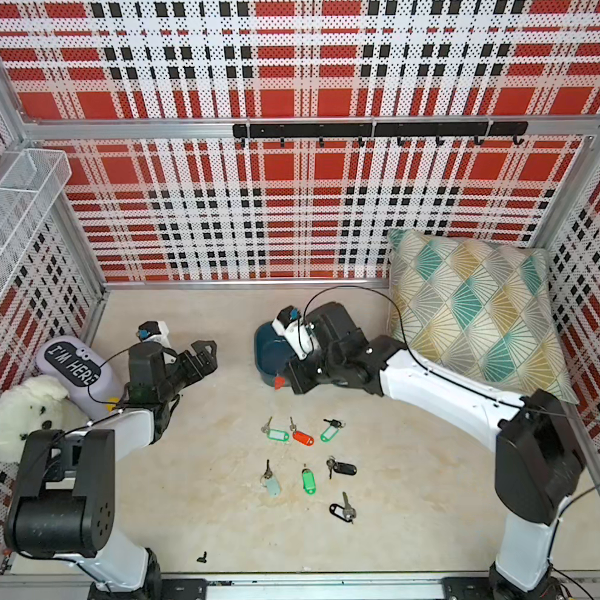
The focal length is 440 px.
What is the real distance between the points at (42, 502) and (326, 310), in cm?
44.1
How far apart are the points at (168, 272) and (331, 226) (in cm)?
47.8
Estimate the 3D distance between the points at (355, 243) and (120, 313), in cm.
66.2
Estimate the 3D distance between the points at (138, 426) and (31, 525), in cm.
20.7
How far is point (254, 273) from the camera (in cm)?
128.2
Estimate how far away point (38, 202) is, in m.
0.795
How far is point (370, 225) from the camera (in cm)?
116.0
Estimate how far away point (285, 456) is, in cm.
92.3
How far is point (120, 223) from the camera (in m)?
1.137
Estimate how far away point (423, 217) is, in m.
1.133
